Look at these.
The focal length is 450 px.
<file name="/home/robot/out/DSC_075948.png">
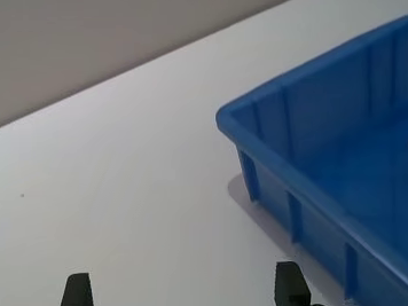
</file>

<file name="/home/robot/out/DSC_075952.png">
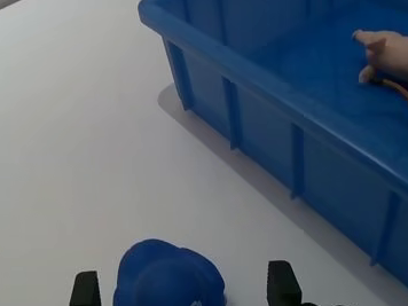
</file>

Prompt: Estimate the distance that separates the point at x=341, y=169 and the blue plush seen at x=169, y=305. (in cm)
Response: 8.1 cm

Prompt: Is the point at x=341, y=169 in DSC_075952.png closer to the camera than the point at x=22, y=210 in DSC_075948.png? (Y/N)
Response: Y

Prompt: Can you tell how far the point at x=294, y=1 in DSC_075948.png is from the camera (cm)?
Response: 57.4 cm

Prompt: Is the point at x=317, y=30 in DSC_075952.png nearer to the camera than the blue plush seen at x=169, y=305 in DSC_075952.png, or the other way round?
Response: the blue plush seen at x=169, y=305 in DSC_075952.png

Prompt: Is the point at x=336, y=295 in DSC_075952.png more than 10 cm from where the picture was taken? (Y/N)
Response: Y

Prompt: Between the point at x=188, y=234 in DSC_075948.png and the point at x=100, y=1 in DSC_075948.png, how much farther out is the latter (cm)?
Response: 15.8 cm

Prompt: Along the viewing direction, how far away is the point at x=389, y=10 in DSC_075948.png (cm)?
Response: 50.0 cm

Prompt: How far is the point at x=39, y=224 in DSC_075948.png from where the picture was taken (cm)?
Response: 33.3 cm

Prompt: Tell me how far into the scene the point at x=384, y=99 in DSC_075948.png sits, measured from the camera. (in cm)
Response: 34.8 cm

